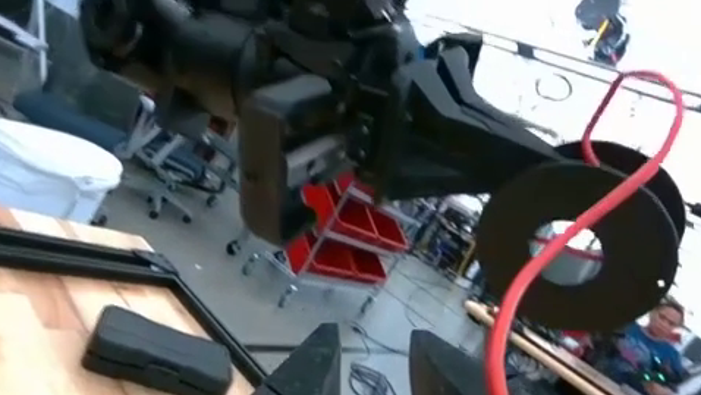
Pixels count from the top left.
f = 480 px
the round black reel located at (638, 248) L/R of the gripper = Right.
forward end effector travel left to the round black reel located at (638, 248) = 5.5 cm.
